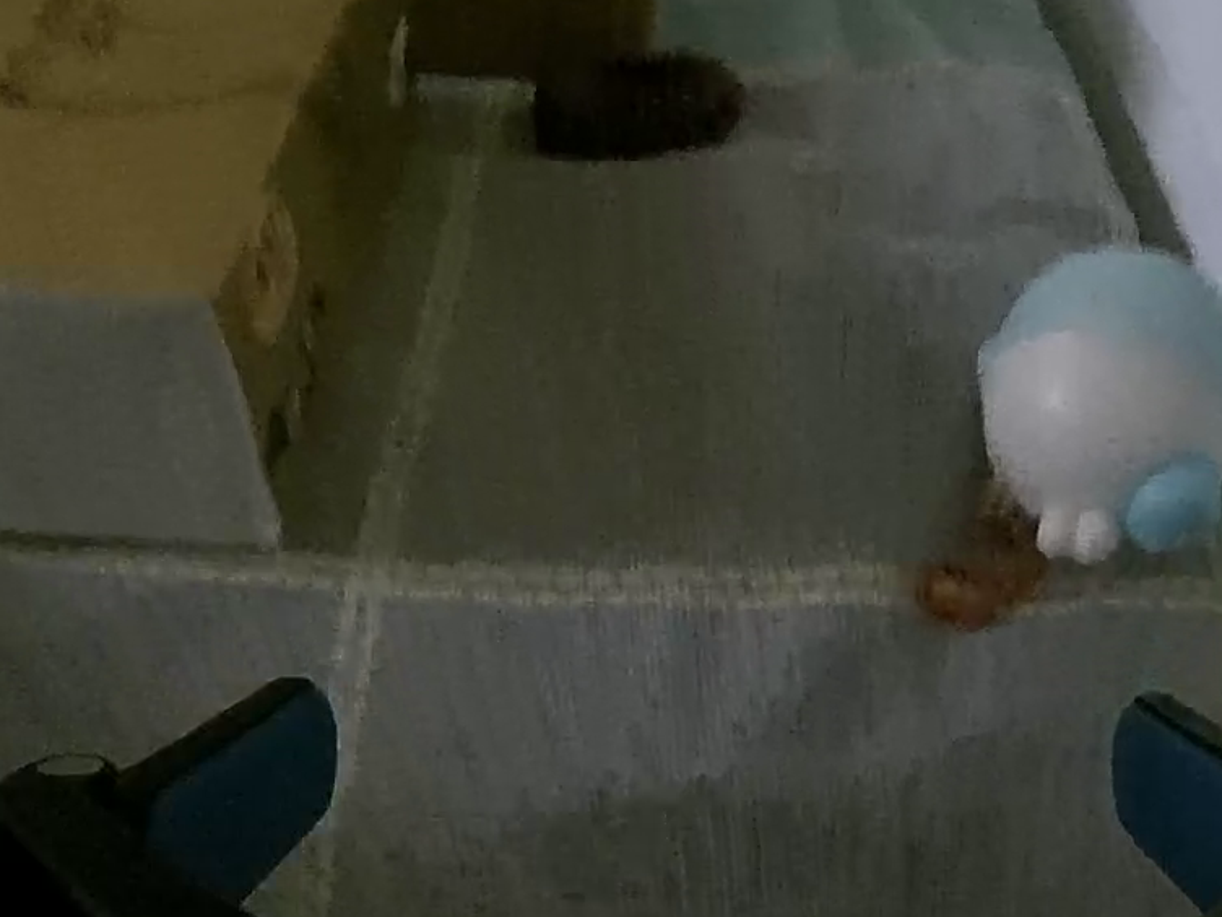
- Give me the range from the camera to the dark scrunchie at x=649, y=106.
(A) 119 mm (B) 255 mm (C) 174 mm
- (B)
- From where the camera stands, is the blue-white plush toy at x=1117, y=384 or the cardboard box at x=43, y=296 closer?
(A) the cardboard box (B) the blue-white plush toy
- (A)
- what length is the dark scrunchie at x=649, y=106
(A) 46 mm (B) 28 mm
- (A)
